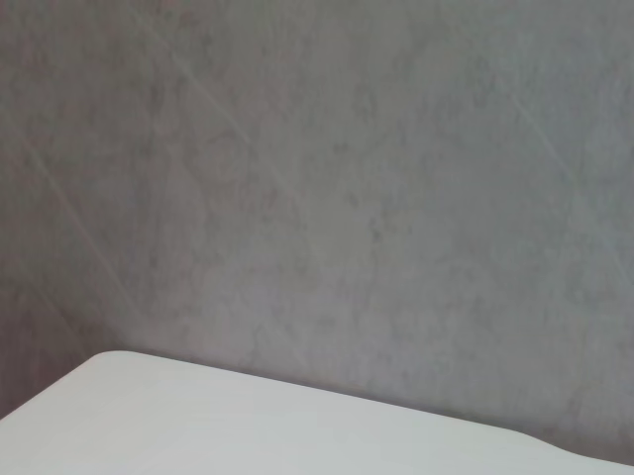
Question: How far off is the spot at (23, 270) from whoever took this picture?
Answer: 60.3cm

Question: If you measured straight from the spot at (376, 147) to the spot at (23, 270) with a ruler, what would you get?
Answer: 36.8cm

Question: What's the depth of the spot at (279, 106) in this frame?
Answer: 53.6cm

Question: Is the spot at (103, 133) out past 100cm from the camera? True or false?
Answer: False

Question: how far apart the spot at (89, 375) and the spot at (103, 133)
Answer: 22.2cm

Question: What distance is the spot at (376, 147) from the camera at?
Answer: 52.5cm

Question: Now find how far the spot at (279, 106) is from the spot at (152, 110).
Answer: 12.0cm

